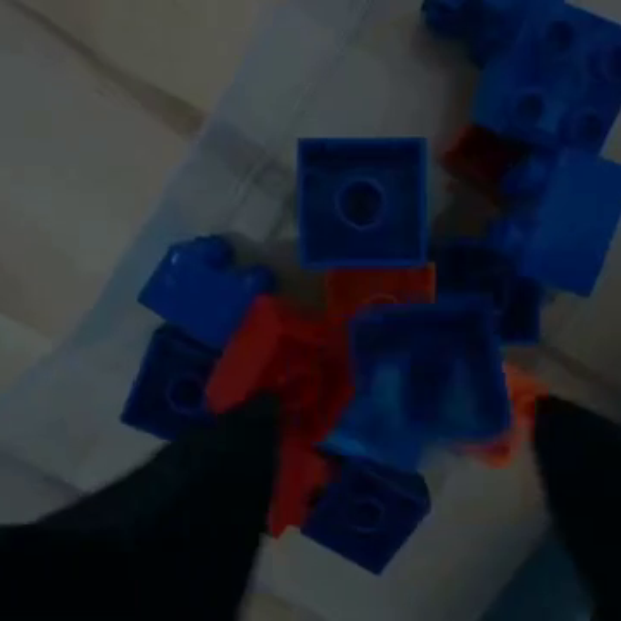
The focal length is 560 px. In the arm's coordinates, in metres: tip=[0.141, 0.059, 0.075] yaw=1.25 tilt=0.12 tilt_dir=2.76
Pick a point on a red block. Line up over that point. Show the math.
Red block: at (357, 287)
Going straight down, the gripper lands at: (408, 387)
Offset right in the image: about -0.011 m
Offset up in the image: about 0.014 m
Image right, in the arm's axes = (cos(yaw), sin(yaw)) = (cos(1.25), sin(1.25)) = (0.315, 0.949)
Image up, in the arm's axes = (-sin(yaw), cos(yaw)) = (-0.949, 0.315)
Move = offset right * image right + offset up * image up = -0.011 * (0.315, 0.949) + 0.014 * (-0.949, 0.315) = (-0.017, -0.006) m
Target = tip + move = (0.141, 0.059) + (-0.017, -0.006) = (0.124, 0.053) m
Distance to move = sqrt((-0.017)^2 + (-0.006)^2) = 0.018 m
Lined up before the move (within 0.02 m)? 0.018 < 0.02, so yes
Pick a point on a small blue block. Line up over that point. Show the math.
Small blue block: at (200, 294)
Going straight down, the gripper lands at: (408, 387)
Offset right in the image: about -0.055 m
Offset up in the image: about 0.011 m
Image right, in the arm's axes = (cos(yaw), sin(yaw)) = (cos(1.25), sin(1.25)) = (0.315, 0.949)
Image up, in the arm's axes = (-sin(yaw), cos(yaw)) = (-0.949, 0.315)
Move = offset right * image right + offset up * image up = -0.055 * (0.315, 0.949) + 0.011 * (-0.949, 0.315) = (-0.028, -0.049) m
Target = tip + move = (0.141, 0.059) + (-0.028, -0.049) = (0.113, 0.010) m
Distance to move = sqrt((-0.028)^2 + (-0.049)^2) = 0.056 m
Lined up before the move (within 0.02 m)? 0.056 >= 0.02, so no
